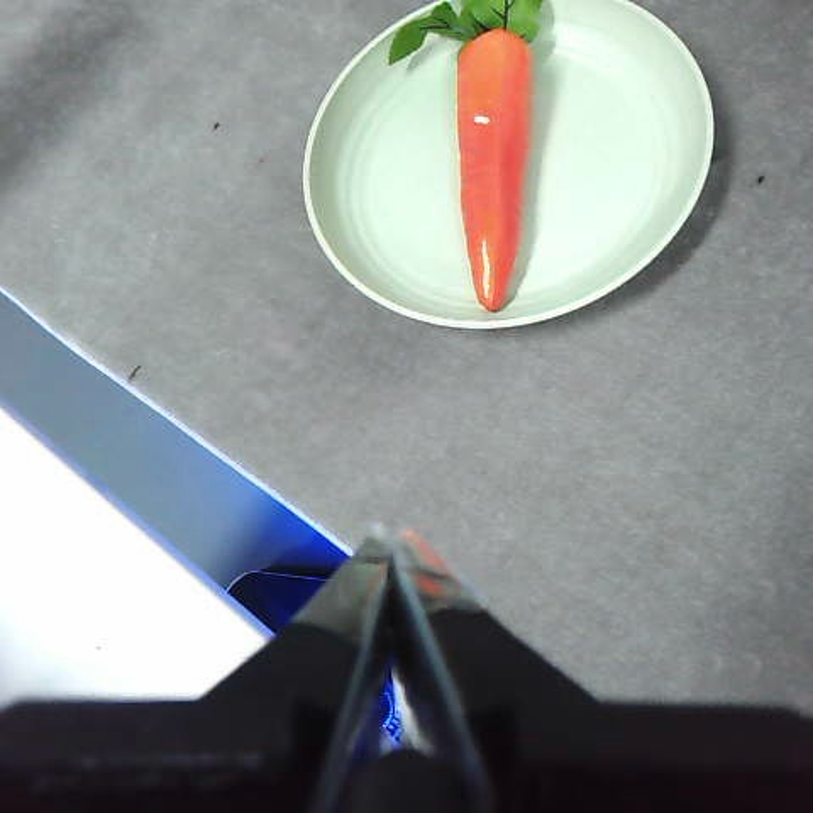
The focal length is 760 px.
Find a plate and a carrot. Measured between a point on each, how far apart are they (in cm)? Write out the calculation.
Plate: pixel (607, 168), depth: about 38.0 cm
Carrot: pixel (492, 161), depth: about 36.3 cm
Offset across the image: about 5.9 cm
Depth offset = 38.0 - 36.3 = 1.7 cm
Distance = sqrt(offset across the image^2 + depth offset^2) = sqrt(5.9^2 + 1.7^2) = 6.1 cm
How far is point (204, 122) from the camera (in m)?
0.459
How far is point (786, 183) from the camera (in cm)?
35.8
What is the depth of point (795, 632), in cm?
29.9
